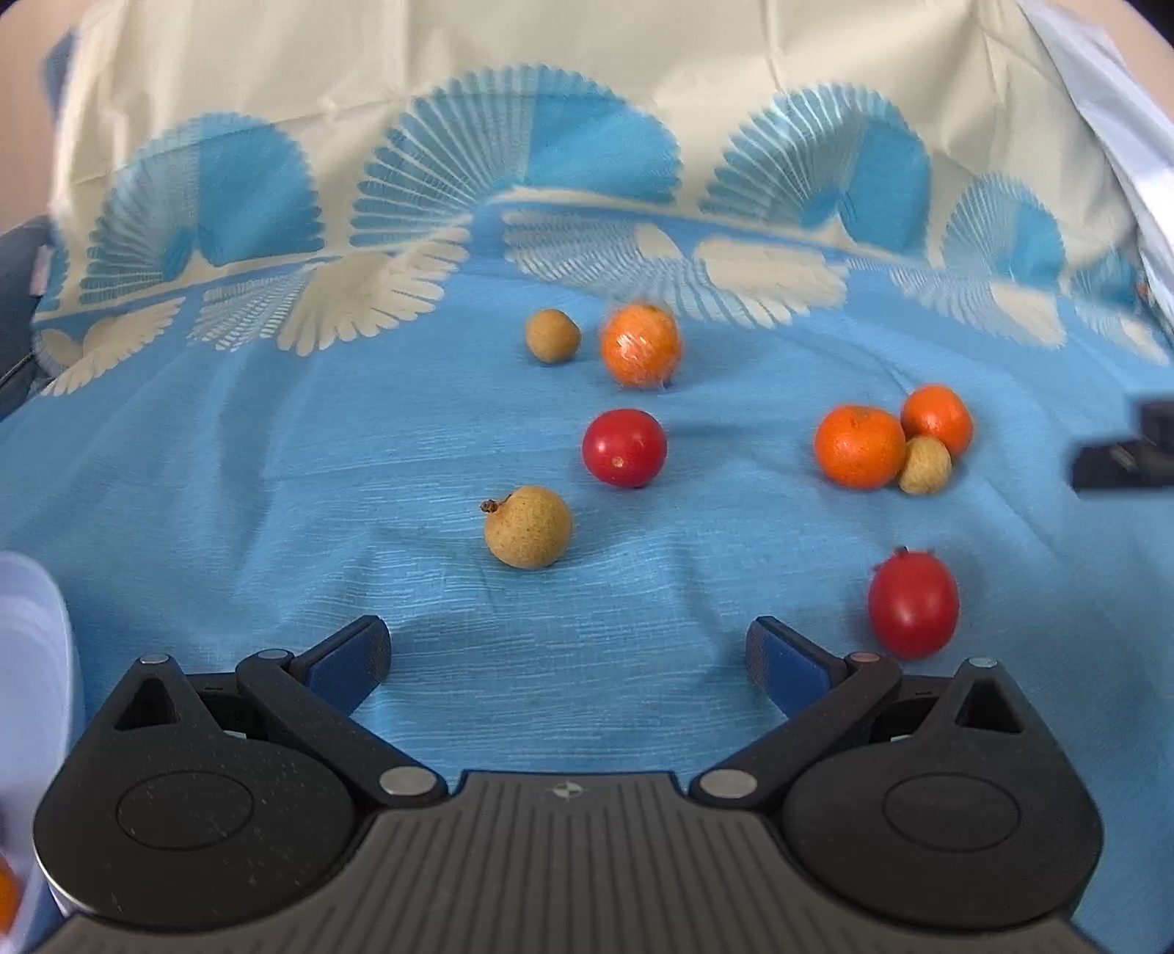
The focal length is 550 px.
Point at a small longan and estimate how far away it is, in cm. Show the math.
Location: (552, 336)
Endpoints: (533, 355), (570, 318)
Apparent size = √((570 - 533)² + (355 - 318)²) = 52 px
Physical size ≈ 2.6 cm
Depth = focal length · physical size / apparent size = 550 · 2.6 / 52 = 27.5 cm
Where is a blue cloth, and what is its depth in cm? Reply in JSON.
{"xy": [221, 478], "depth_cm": 20.4}
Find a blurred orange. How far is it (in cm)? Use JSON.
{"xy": [640, 346], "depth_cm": 23.1}
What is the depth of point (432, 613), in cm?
15.4
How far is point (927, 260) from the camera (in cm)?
43.1
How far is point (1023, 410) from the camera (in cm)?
23.0
